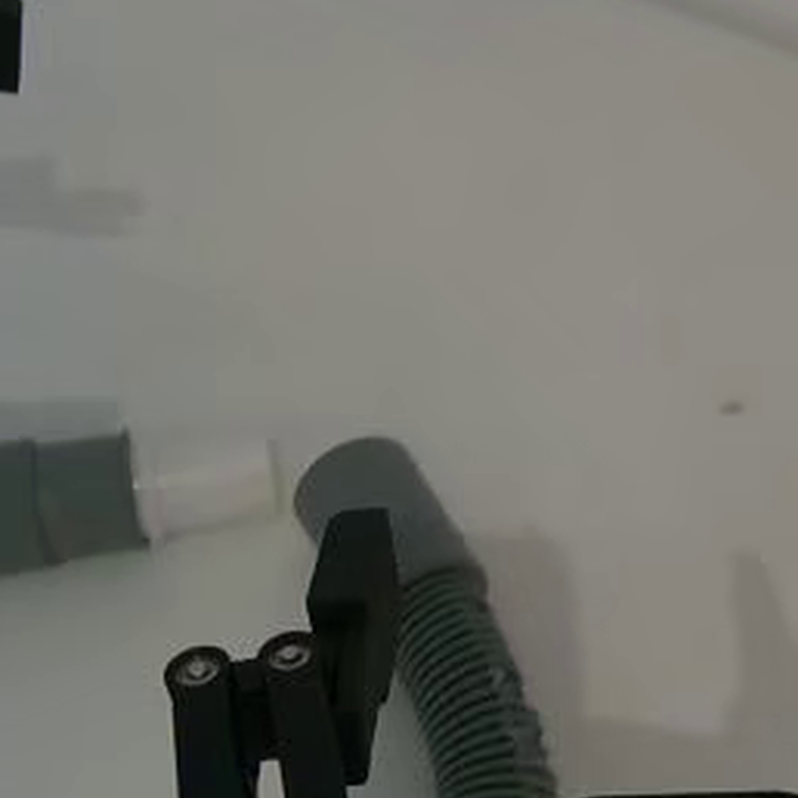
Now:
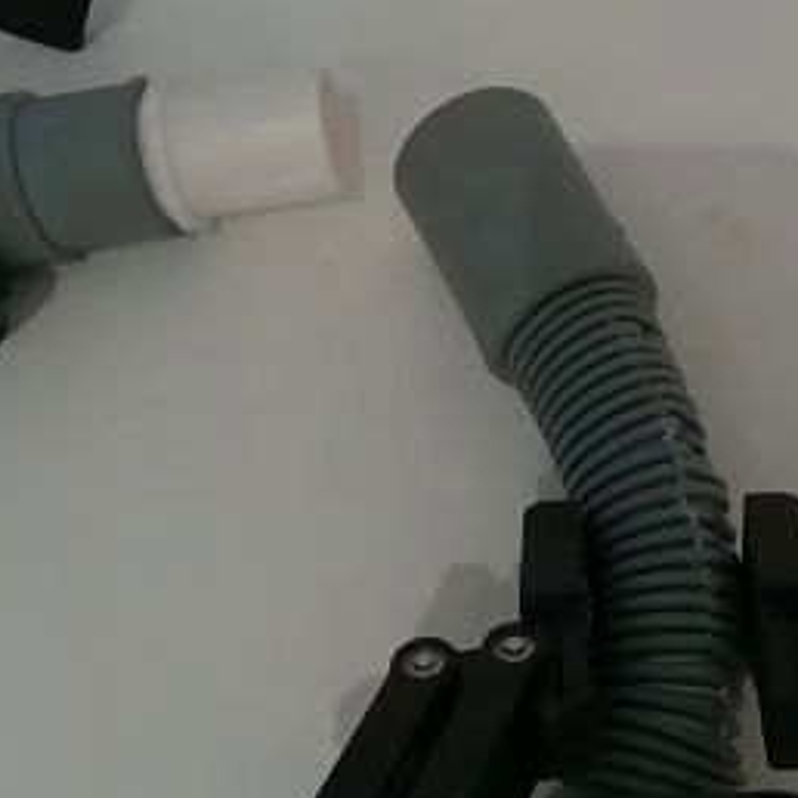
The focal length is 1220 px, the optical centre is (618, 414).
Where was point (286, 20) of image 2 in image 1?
[218, 393]
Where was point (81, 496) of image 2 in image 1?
[56, 733]
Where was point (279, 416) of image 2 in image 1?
hidden
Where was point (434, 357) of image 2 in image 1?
hidden
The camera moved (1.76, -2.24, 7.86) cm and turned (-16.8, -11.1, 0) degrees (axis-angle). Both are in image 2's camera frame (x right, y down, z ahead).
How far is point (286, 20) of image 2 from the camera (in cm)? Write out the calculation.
In image 1: (218, 393)
Lens distortion: small
With the camera's turn undone = (218, 393) rotated by (16.8, 11.1, 0) degrees = (456, 31)
Shift in x = 456 - 286 = 170 px
Pixels from centre = 456 - 618 = -162 px
Depth = (focal length × move right - pixels from centre × move ahead) / shift = (1220 × 1.76 - (-162) × 7.86) / 170 = (2147.2 - (-1273.32)) / 170 = 3420.52 / 170 = 20.1 cm
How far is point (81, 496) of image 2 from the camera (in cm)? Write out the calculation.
In image 1: (56, 733)
Lens distortion: small
With the camera's turn undone = (56, 733) rotated by (16.8, 11.1, 0) degrees = (336, 359)
Shift in x = 336 - 81 = 255 px
Pixels from centre = 336 - 618 = -282 px
Depth = (focal length × move right - pixels from centre × move ahead) / shift = (1220 × 1.76 - (-282) × 7.86) / 255 = (2147.2 - (-2216.52)) / 255 = 4363.72 / 255 = 17.1 cm
